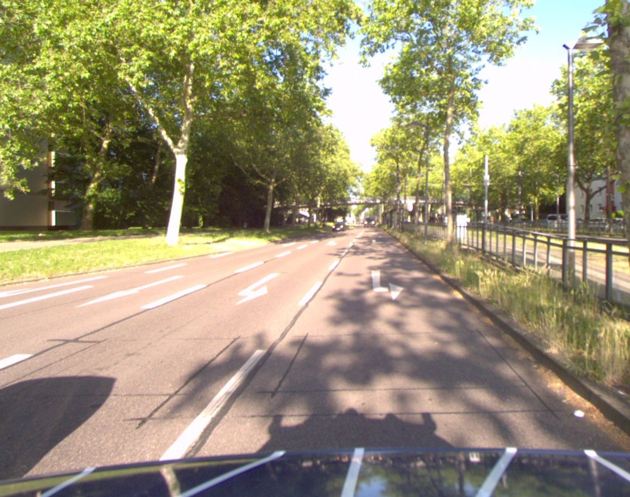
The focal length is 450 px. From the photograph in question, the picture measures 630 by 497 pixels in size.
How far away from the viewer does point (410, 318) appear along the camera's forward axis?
7.45m

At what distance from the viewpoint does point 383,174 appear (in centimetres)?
5471

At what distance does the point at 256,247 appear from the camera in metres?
29.5

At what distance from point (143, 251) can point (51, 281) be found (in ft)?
22.1

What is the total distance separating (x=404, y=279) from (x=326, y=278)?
2.34 meters

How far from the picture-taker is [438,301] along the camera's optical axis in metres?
8.71

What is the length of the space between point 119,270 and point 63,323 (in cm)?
818

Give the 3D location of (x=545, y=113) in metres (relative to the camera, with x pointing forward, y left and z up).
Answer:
(38.19, -20.92, 12.26)

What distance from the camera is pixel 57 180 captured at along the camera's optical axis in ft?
128

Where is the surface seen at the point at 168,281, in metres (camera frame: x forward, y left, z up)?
(13.75, 4.22, -0.96)

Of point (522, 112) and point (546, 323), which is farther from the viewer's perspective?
point (522, 112)

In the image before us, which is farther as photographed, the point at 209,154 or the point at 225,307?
the point at 209,154

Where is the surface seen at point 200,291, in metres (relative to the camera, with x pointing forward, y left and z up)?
(11.72, 2.82, -1.05)

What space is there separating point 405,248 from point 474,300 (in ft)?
51.1

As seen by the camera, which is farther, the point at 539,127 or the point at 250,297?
the point at 539,127

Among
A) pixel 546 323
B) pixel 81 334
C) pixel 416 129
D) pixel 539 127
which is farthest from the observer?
pixel 539 127

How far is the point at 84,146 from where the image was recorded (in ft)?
104

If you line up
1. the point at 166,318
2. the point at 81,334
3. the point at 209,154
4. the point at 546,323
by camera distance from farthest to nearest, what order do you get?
1. the point at 209,154
2. the point at 166,318
3. the point at 81,334
4. the point at 546,323

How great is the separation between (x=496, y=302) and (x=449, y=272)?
4.59 m

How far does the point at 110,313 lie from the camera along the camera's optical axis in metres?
9.41

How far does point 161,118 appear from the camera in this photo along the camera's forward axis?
88.5 ft

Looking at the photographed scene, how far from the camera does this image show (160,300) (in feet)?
34.5

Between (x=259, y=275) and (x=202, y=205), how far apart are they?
35050 millimetres
